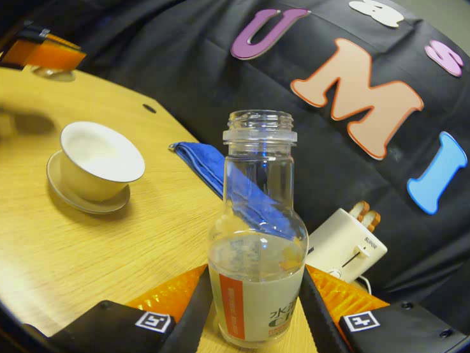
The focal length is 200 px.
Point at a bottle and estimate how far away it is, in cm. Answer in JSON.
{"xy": [259, 236], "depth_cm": 9.7}
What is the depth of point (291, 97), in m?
0.582
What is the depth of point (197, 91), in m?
0.645
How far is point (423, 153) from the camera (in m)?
0.497
